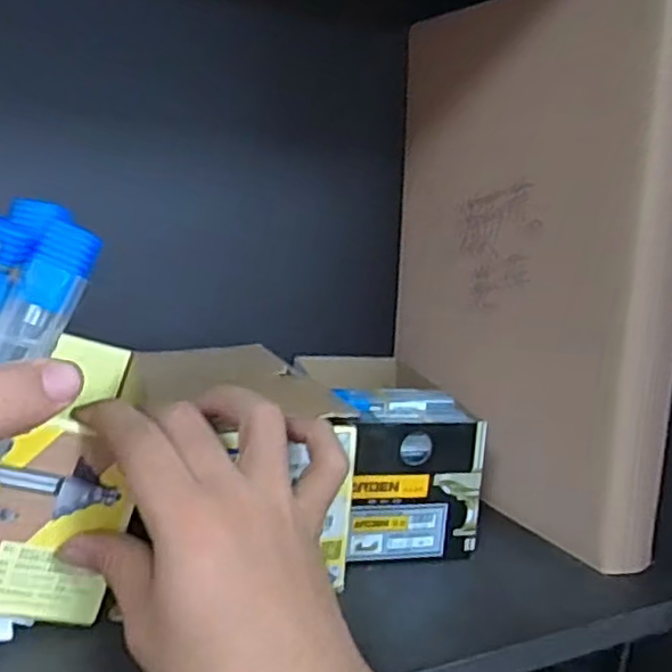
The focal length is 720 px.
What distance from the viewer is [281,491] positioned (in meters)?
0.338

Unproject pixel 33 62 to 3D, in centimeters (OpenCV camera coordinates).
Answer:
(-28.5, -25.8, 67.8)

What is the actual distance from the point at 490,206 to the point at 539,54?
0.113m

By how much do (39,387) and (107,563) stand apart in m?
0.125

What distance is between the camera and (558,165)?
47.9cm

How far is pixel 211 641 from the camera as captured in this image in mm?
291

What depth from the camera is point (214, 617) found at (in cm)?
29.2

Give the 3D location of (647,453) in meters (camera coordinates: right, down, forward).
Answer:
(0.204, 0.077, 0.465)

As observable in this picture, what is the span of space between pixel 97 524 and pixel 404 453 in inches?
7.22

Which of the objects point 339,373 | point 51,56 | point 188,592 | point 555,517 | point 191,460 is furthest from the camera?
point 51,56

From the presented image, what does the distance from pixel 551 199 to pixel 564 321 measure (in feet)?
0.278

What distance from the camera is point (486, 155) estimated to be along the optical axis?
53.8cm

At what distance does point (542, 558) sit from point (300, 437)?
0.223 m

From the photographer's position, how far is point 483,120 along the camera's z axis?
538 millimetres

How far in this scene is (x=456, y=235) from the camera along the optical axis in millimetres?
578

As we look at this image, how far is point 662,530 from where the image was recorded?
1.555 feet

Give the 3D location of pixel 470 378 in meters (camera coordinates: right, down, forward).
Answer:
(0.108, 0.034, 0.573)

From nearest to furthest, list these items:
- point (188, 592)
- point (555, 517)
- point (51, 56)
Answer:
point (188, 592) → point (555, 517) → point (51, 56)

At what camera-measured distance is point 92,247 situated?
0.274 m

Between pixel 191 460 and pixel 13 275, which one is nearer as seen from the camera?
pixel 13 275

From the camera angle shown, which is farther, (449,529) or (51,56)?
(51,56)

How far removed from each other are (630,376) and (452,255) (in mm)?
186
